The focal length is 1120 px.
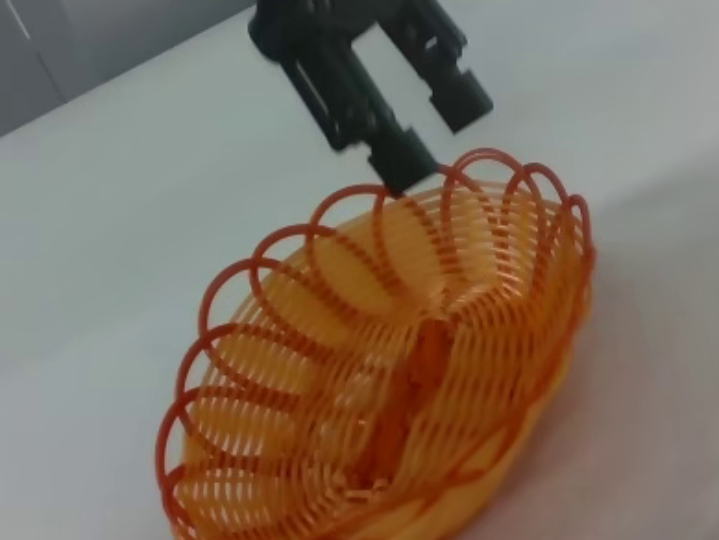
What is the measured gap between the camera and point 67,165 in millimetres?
710

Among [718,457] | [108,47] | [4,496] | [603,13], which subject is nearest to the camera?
[718,457]

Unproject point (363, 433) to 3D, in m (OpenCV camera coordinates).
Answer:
(0.001, 0.057, 0.394)

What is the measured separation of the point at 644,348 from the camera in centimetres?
39.0

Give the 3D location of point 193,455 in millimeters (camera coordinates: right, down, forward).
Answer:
(-59, 66, 396)

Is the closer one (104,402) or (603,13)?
(104,402)

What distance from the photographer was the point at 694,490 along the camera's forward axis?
1.098 ft

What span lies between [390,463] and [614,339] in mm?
91

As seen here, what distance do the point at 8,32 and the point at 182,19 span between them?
0.33 metres

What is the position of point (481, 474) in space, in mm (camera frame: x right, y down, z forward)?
(35, 60, 332)

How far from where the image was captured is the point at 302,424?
1.343 ft

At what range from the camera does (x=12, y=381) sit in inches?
20.32

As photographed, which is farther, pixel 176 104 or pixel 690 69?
pixel 176 104

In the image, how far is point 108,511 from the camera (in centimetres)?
41.6

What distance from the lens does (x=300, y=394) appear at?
41.9 centimetres

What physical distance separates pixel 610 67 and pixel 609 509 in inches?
11.01

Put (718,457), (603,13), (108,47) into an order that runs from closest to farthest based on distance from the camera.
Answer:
(718,457), (603,13), (108,47)

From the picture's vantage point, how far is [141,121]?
2.384ft

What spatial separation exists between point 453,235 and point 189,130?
298mm

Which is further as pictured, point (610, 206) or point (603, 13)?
point (603, 13)

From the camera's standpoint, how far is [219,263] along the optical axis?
0.54m

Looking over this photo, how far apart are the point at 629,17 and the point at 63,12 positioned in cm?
43.2

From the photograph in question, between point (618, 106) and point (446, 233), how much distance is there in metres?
0.14
